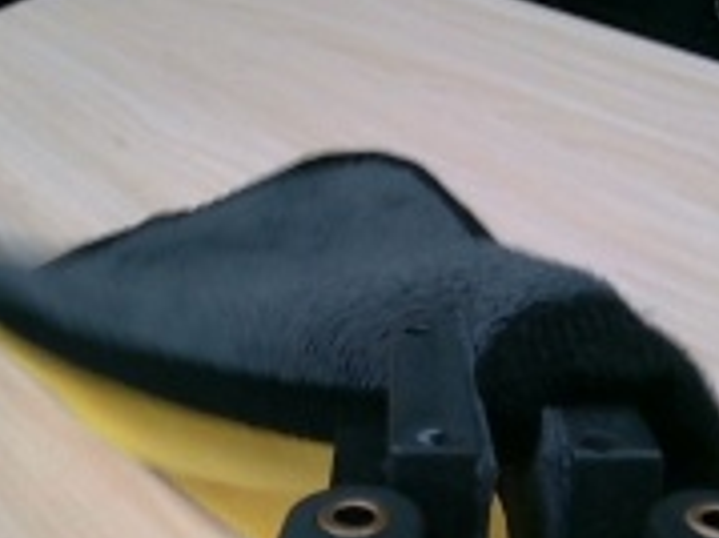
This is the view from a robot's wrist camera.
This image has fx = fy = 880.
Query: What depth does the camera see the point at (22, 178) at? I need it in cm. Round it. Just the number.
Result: 46
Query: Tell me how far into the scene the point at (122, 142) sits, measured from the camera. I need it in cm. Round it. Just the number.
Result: 48
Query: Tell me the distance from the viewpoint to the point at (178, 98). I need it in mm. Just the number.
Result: 514
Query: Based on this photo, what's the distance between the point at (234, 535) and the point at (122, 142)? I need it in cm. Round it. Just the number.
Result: 27
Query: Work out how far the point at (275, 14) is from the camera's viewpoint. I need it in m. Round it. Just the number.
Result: 0.59
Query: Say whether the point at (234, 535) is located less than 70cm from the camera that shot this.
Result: Yes
